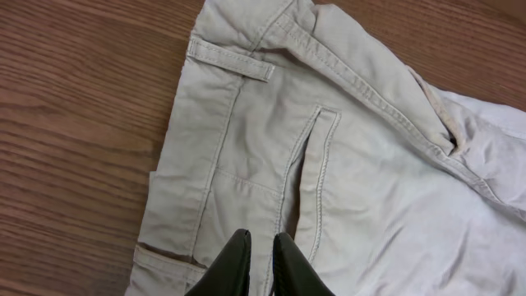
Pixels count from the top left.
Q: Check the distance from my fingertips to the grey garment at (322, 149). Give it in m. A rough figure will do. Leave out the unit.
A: 0.11
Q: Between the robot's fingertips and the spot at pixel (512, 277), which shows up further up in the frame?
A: the robot's fingertips
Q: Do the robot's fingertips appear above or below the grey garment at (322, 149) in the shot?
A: below
